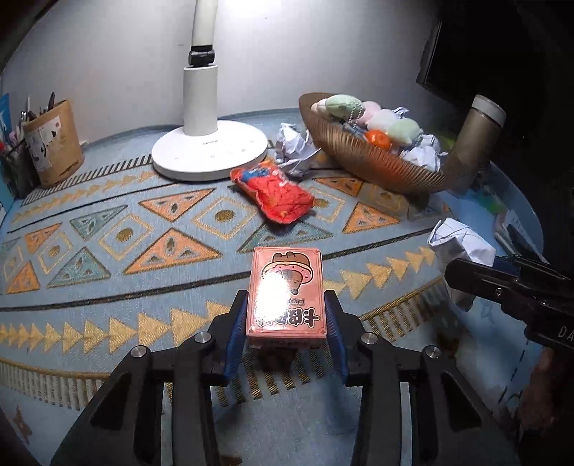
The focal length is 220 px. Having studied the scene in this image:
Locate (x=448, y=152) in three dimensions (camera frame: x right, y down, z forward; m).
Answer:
(0.278, -0.147, 0.277)

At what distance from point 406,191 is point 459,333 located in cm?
17.1

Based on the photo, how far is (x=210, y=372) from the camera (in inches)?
2.50

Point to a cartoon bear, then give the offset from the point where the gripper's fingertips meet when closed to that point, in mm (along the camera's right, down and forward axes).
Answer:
[286, 286], offset (1, -10, -16)

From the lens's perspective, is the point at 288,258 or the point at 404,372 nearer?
the point at 404,372

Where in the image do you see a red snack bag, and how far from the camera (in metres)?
[276,194], 0.196 metres

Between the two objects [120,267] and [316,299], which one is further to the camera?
[120,267]

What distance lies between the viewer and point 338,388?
116 millimetres

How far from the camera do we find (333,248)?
7.61 inches

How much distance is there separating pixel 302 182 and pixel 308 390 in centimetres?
21.1

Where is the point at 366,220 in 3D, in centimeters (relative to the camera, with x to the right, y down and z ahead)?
(8.8, -2.0, 22.5)

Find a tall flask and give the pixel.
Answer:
[473,143]

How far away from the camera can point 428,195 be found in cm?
29.3

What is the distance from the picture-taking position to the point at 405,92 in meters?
0.376

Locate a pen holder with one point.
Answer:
(54, 143)

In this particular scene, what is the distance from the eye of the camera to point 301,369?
123mm

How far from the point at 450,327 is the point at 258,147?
29.4cm

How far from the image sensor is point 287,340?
0.324 ft

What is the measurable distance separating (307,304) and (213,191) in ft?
0.536

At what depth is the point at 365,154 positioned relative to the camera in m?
0.196

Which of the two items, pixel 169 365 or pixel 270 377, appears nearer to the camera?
pixel 169 365
